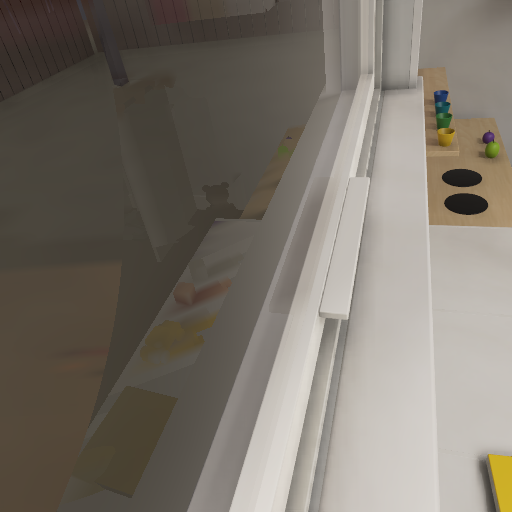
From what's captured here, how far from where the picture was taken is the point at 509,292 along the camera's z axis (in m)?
0.89

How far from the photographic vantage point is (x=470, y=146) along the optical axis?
1.59 metres

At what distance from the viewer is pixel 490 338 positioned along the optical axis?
2.658ft

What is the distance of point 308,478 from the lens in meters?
0.31

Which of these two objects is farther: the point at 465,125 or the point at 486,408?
the point at 465,125

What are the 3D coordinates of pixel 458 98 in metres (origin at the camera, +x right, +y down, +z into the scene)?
(0.841, -0.654, 1.830)

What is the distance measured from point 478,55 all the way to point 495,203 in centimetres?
77.4

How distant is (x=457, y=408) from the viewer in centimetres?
71.1

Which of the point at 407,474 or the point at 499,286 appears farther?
the point at 499,286

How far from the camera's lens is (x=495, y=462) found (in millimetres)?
620

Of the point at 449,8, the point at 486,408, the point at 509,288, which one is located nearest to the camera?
the point at 486,408

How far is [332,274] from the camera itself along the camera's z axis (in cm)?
41.4

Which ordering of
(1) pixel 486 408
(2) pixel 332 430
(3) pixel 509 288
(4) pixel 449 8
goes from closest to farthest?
(2) pixel 332 430, (1) pixel 486 408, (3) pixel 509 288, (4) pixel 449 8

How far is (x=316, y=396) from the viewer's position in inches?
14.16

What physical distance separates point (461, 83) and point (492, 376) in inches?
57.08

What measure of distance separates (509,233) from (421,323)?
2.526ft

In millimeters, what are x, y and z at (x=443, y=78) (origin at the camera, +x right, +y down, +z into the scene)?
(668, -633, 1571)

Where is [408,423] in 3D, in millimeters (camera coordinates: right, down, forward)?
(118, 130, 342)

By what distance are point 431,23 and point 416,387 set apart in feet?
5.74

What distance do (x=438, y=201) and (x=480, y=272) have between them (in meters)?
0.45

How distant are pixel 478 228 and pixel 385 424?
87.2 centimetres

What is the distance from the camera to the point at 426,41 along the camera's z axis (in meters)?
1.74

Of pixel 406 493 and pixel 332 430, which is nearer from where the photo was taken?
pixel 406 493
